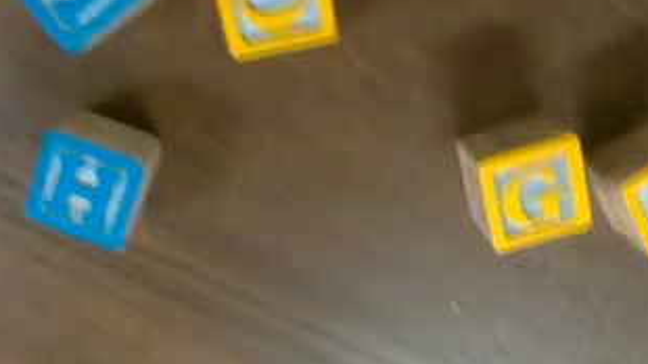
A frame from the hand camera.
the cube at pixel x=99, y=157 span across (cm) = 3.3
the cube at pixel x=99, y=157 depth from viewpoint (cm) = 19.9
